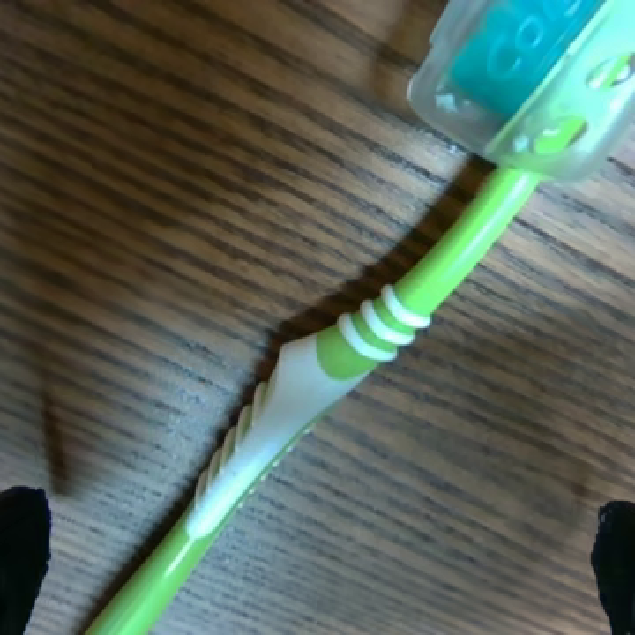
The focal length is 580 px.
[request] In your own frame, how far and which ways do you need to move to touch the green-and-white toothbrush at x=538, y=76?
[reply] 2.4cm right / 6.9cm up / 0.4cm back.
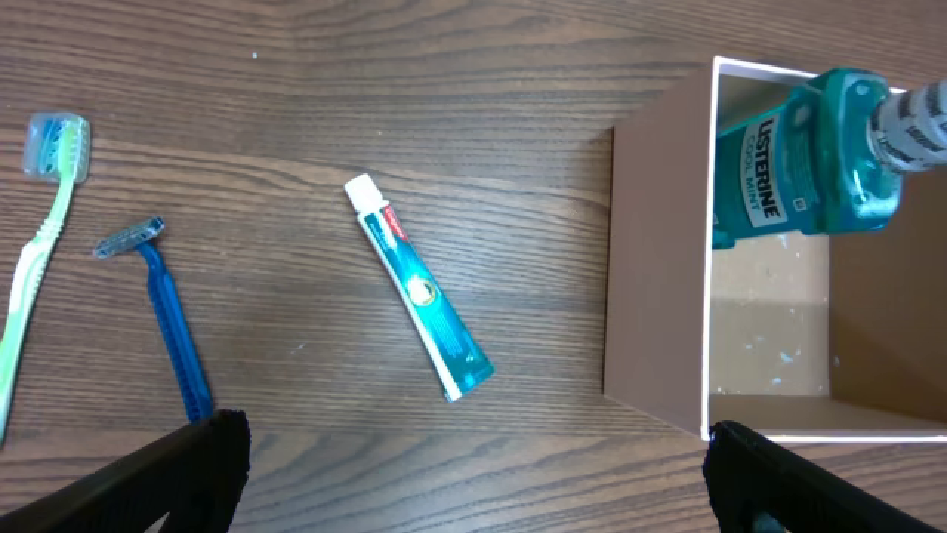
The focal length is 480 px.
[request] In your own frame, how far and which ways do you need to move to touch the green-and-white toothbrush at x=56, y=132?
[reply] 21.9cm left / 2.6cm up / 18.4cm forward.
